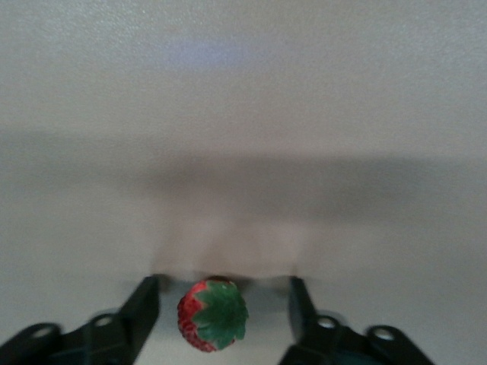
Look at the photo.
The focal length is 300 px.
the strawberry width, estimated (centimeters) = 3.3
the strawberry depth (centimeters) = 13.1
